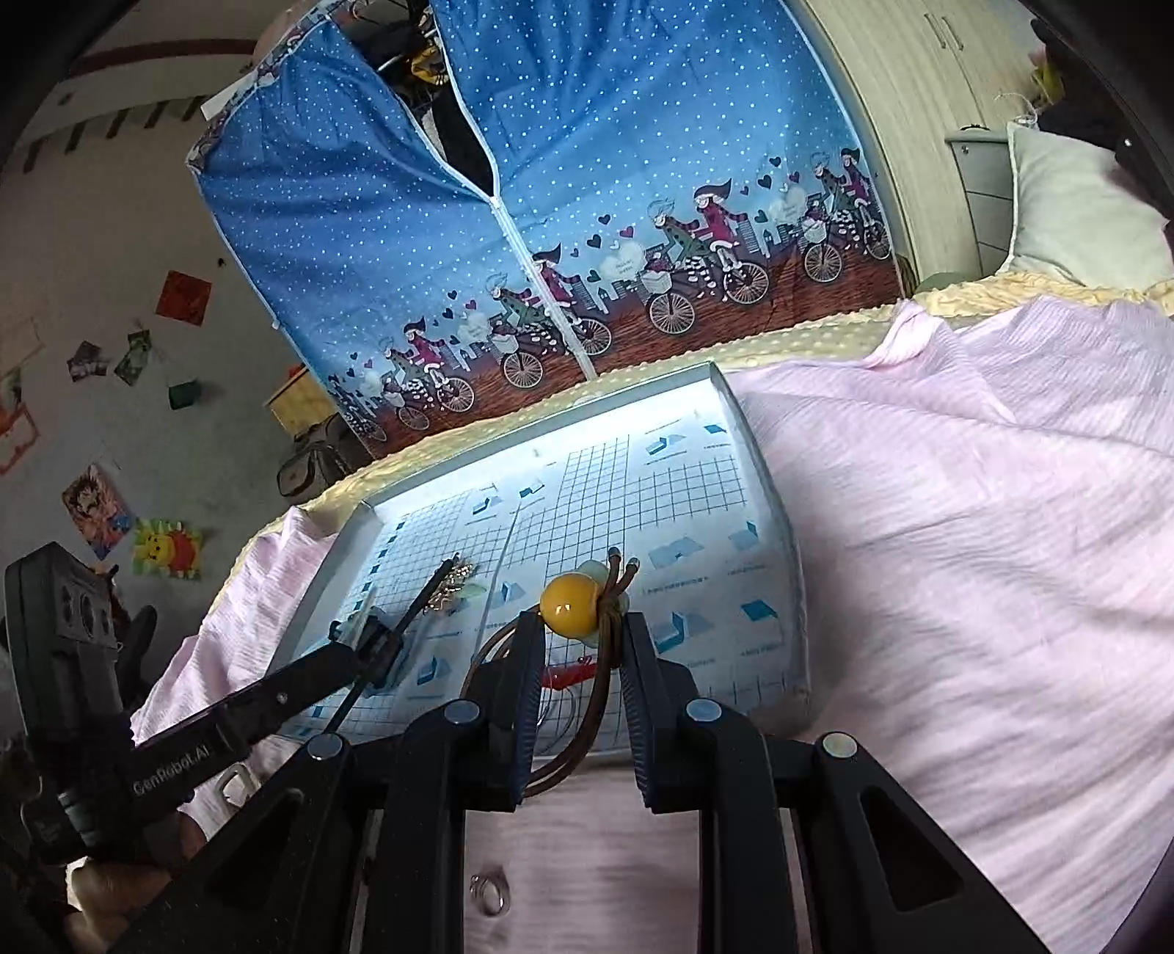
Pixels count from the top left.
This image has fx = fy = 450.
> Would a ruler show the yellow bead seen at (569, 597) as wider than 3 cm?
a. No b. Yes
a
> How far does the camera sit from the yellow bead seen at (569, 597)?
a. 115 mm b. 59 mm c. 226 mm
a
